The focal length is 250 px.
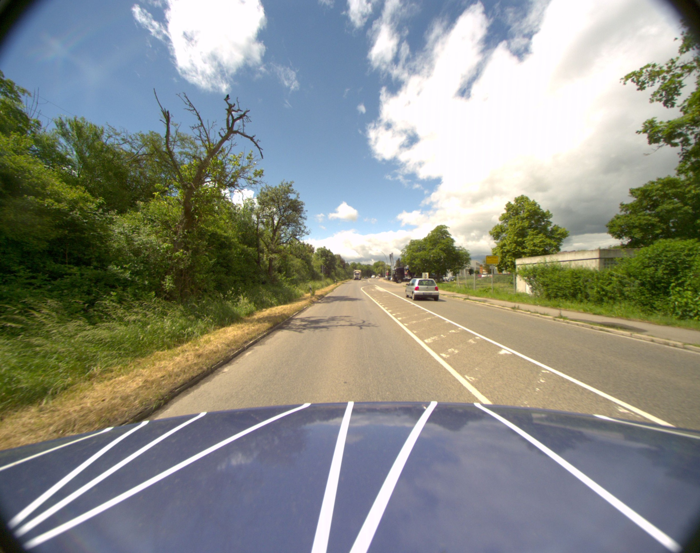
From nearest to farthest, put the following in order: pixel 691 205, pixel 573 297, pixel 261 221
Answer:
pixel 573 297
pixel 261 221
pixel 691 205

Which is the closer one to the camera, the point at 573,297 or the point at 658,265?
the point at 658,265

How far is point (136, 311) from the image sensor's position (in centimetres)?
673

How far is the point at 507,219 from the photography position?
34.5 meters

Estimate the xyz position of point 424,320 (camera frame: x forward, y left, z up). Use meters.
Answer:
(9.13, -2.73, -1.52)

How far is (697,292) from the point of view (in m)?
7.86

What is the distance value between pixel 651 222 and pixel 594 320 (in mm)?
24957

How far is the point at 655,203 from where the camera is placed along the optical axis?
2421 cm

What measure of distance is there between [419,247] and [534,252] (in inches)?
729

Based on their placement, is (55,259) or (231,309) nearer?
(55,259)

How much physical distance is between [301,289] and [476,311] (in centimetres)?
1622

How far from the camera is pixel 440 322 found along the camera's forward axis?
8495mm

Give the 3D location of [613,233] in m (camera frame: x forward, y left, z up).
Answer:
(26.65, -28.39, 4.90)

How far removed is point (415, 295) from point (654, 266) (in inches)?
369

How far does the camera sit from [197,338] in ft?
22.4

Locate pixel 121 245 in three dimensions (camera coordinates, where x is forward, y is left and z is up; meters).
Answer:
(7.76, 7.27, 1.06)

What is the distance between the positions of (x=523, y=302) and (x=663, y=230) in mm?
25507

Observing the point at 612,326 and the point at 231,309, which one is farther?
the point at 231,309

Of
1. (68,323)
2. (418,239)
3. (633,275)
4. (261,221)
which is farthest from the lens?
(418,239)

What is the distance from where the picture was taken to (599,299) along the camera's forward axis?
36.6 feet

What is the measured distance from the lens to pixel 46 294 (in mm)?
5561

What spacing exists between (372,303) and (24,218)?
13.1m

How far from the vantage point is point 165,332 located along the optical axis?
575 cm
